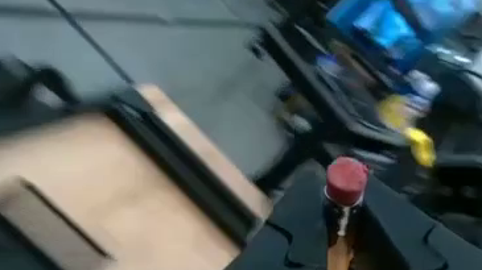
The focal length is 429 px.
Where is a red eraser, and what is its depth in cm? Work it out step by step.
Pixel: (344, 180)
Edge pixels: (344, 207), (348, 157)
Span in pixels = sqrt((348 - 344)^2 + (207 - 157)^2) = 50 px
Real span ≈ 1.0 cm
Distance = focal length * real span / span in pixels = 429 * 1.0 / 50 = 8.6 cm
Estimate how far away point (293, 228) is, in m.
0.074
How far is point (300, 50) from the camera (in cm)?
125.8
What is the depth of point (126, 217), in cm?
48.7
